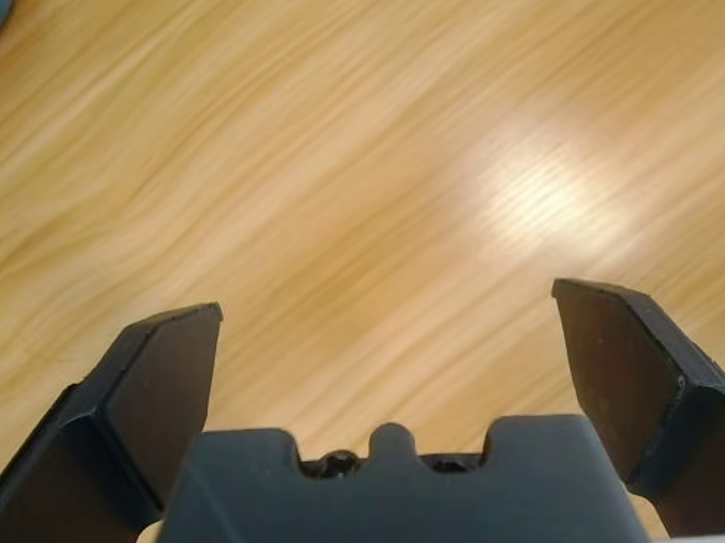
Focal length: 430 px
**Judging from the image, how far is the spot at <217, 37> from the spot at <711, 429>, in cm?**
Approximately 23.7 cm.

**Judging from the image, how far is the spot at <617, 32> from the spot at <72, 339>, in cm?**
Approximately 31.2 cm.

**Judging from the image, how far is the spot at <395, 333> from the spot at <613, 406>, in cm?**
Approximately 14.7 cm.

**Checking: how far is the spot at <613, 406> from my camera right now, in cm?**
Approximately 8.7 cm.

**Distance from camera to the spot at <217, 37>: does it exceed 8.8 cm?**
Yes.

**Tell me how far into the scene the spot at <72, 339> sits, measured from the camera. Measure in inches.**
Approximately 9.0 in.

